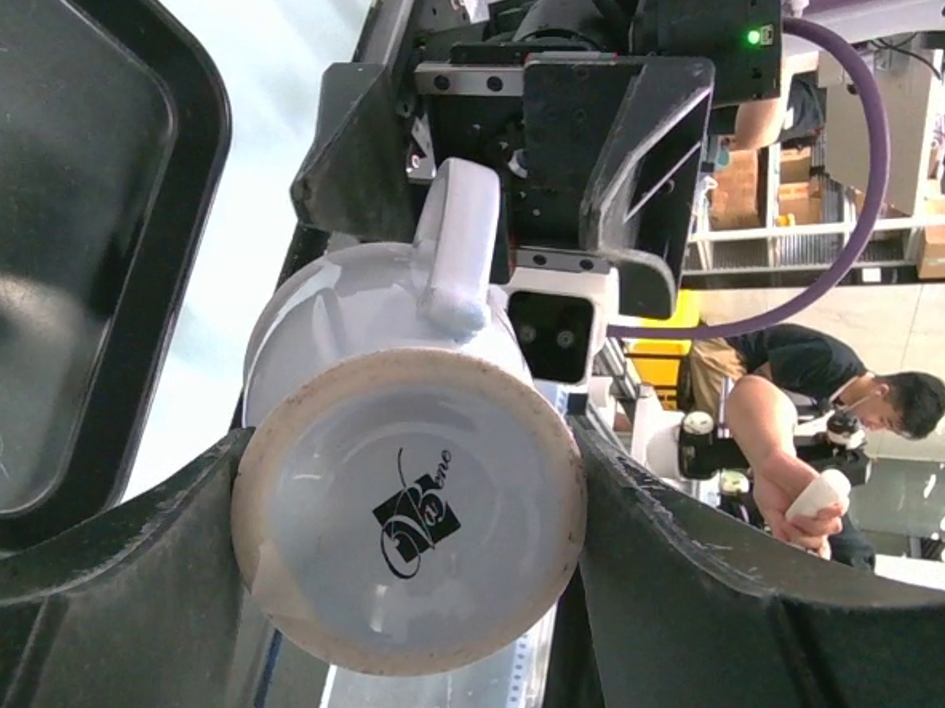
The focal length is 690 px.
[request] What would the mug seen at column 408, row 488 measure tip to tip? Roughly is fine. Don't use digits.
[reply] ninety-three millimetres
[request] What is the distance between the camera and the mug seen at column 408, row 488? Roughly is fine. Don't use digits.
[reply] one hundred thirty millimetres
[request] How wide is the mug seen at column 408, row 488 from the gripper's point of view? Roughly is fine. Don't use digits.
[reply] fifty-five millimetres
